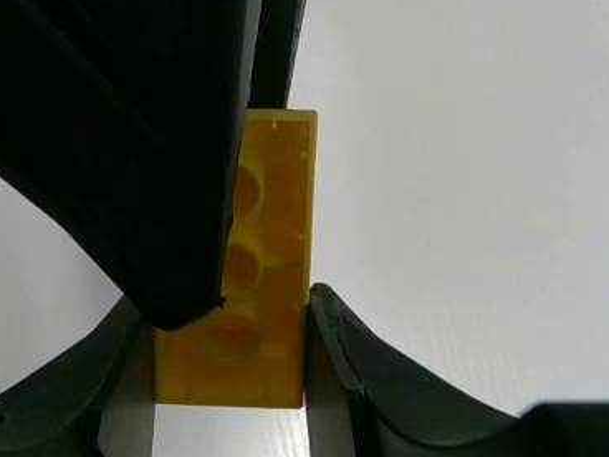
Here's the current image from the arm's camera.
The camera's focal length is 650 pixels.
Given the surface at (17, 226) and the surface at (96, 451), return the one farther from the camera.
Depth comparison of the surface at (17, 226) and the surface at (96, 451): the farther is the surface at (17, 226).
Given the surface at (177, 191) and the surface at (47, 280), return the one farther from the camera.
Depth comparison of the surface at (177, 191) and the surface at (47, 280): the farther is the surface at (47, 280).
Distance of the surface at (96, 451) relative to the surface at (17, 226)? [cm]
The surface at (17, 226) and the surface at (96, 451) are 30.0 centimeters apart.
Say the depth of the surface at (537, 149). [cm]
Measured from the camera, the surface at (537, 149) is 37.4 centimeters away.
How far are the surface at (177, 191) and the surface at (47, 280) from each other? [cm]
distance from the surface at (177, 191) to the surface at (47, 280) is roughly 27.0 centimeters
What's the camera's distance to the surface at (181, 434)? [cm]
Judging by eye, the surface at (181, 434) is 33.8 centimeters from the camera.
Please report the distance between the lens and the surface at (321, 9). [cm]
Judging by eye, the surface at (321, 9) is 37.4 centimeters from the camera.
